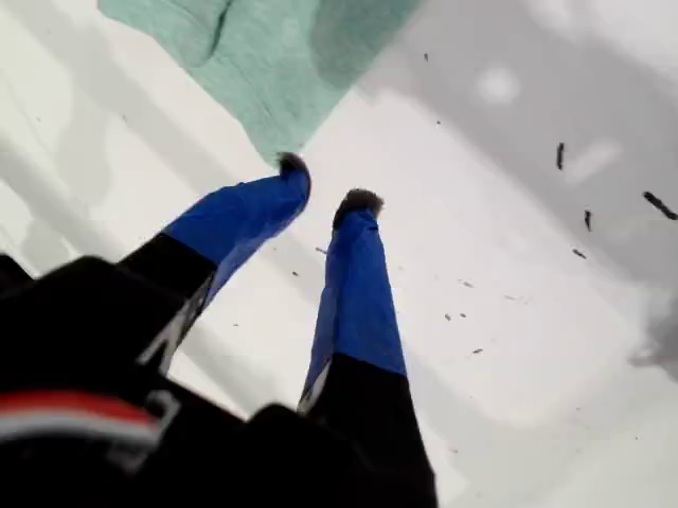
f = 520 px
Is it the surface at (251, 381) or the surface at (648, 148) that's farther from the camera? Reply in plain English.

The surface at (251, 381) is deeper.

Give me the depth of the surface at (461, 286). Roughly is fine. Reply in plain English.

The camera is 27 cm from the surface at (461, 286).

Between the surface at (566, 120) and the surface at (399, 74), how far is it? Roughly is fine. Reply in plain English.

That's roughly 7 cm.

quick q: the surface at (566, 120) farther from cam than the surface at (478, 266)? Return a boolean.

False

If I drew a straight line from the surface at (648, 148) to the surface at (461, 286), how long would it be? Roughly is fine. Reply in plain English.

roughly 11 cm

